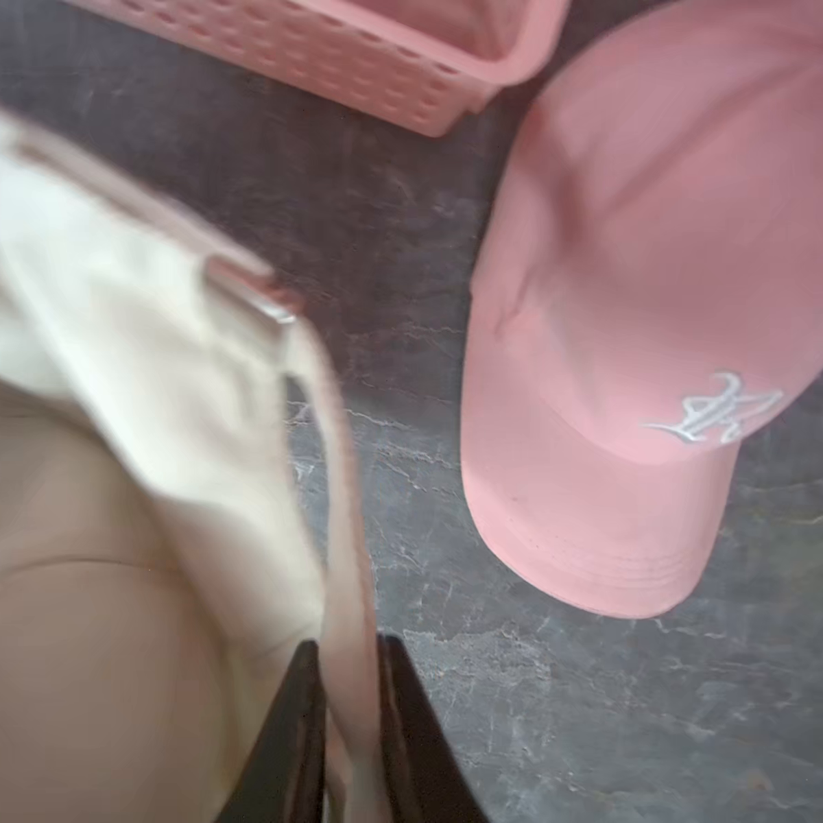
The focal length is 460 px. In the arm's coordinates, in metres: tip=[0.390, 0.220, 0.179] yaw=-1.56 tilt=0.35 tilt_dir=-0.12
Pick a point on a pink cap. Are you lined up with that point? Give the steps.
Pink cap: at (690, 285)
Spot straight below the gripper: (347, 666)
Error right in the picture ≈ 0.125 m
Error up in the picture ≈ 0.082 m
Picture right, in the arm's axes = (cos(yaw), sin(yaw)) = (cos(-1.56), sin(-1.56)) = (0.011, -1.000)
Picture up, in the arm's axes = (-sin(yaw), cos(yaw)) = (1.000, 0.011)
Move = error right * picture right + error up * picture up = 0.125 * (0.011, -1.000) + 0.082 * (1.000, 0.011) = (0.083, -0.124) m
Goal = tip + move = (0.390, 0.220) + (0.083, -0.124) = (0.473, 0.096) m
Distance to move = sqrt(0.083^2 + (-0.124)^2) = 0.149 m
Lined up (within 0.02 m)? 0.149 >= 0.02, so no
